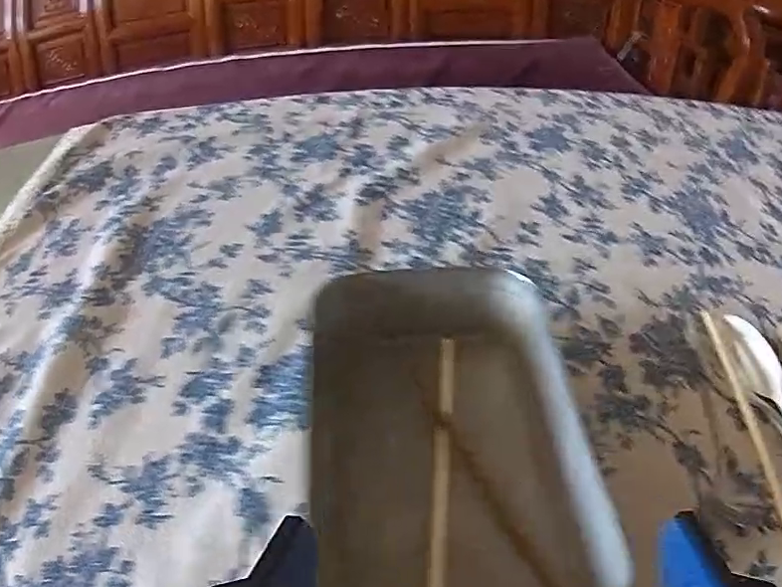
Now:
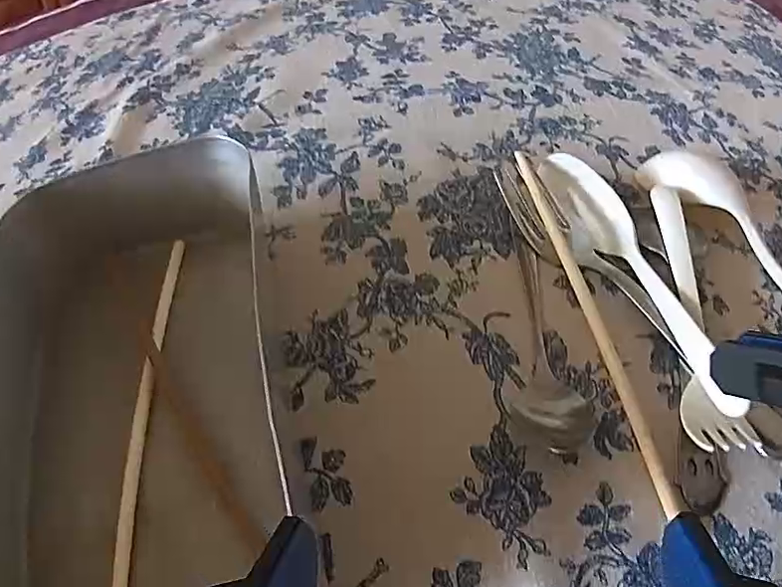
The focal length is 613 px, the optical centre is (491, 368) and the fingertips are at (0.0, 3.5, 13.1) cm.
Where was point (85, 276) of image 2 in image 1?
[360, 349]
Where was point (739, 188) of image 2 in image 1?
out of view
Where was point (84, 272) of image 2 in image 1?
[359, 345]
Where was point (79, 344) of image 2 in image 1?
[364, 403]
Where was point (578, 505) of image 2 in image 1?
[747, 563]
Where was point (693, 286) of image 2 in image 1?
out of view
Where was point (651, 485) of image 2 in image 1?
out of view
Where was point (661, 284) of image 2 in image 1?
out of view
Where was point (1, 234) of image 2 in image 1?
[322, 310]
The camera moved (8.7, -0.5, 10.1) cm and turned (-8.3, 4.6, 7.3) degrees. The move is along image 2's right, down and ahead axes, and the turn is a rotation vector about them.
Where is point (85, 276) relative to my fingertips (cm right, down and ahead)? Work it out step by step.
Same point in image 1: (360, 349)
Lens distortion: too large to triangulate
Depth ≈ 24.2 cm
Right of the camera ≈ -19.3 cm
Down from the camera ≈ -4.4 cm
Offset = (right, down, depth) - fingertips = (-19.3, -4.4, 24.2) - (0.0, 3.5, 13.1) = (-19.3, -7.9, 11.1) cm
If I closed now, would that point be between the fingertips? no
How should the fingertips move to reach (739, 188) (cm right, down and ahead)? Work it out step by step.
Same point in image 1: out of view, so can't triangulate
Depth ≈ 28.4 cm
Right of the camera ≈ 12.6 cm
Down from the camera ≈ -9.2 cm
Offset = (right, down, depth) - fingertips = (12.6, -9.2, 28.4) - (0.0, 3.5, 13.1) = (12.6, -12.7, 15.3) cm
If I closed now, would that point be between the fingertips? no
